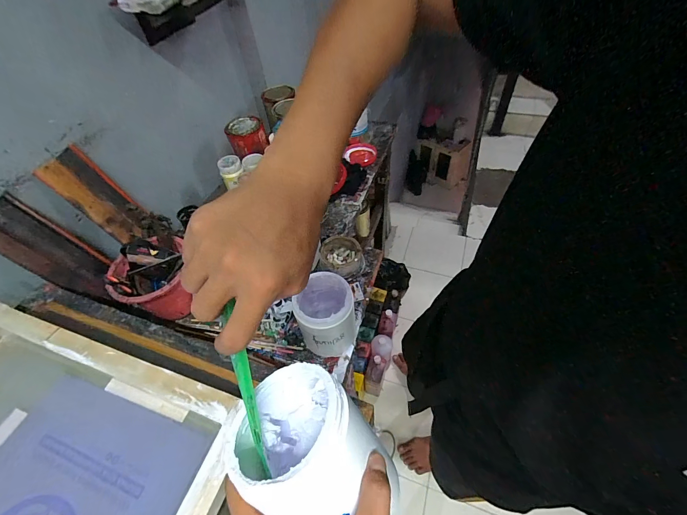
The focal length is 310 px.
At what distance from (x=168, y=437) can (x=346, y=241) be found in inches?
18.63

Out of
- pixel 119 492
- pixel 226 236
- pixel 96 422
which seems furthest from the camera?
pixel 96 422

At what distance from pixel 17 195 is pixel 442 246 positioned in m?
1.627

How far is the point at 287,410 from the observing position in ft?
0.968

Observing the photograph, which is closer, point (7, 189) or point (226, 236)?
point (226, 236)

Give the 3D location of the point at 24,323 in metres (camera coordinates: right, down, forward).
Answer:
(-0.454, 0.094, 0.436)

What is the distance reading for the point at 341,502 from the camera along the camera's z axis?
22.1cm

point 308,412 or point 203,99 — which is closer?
point 308,412

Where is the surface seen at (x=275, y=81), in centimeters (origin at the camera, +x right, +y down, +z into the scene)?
(-25.4, -65.9, 114.8)

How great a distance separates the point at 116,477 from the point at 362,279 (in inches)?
19.24

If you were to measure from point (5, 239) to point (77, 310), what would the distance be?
7.71 inches

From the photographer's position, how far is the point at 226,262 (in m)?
0.184

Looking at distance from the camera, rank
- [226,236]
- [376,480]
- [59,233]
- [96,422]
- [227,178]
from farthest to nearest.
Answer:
[227,178] > [59,233] > [96,422] > [376,480] > [226,236]

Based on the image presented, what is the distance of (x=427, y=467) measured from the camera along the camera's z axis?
109.2 cm

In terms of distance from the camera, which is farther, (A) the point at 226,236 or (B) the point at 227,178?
(B) the point at 227,178

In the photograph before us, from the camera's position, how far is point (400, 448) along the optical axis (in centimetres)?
114.4

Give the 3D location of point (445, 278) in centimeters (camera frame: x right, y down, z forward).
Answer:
(51.5, 10.8, 155.2)

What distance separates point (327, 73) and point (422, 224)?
5.655ft

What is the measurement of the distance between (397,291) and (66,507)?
1127 mm

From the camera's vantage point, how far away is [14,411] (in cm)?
40.4

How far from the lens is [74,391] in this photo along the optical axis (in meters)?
0.413

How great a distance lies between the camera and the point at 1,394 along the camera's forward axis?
0.418 meters

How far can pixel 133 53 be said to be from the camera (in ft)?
2.389
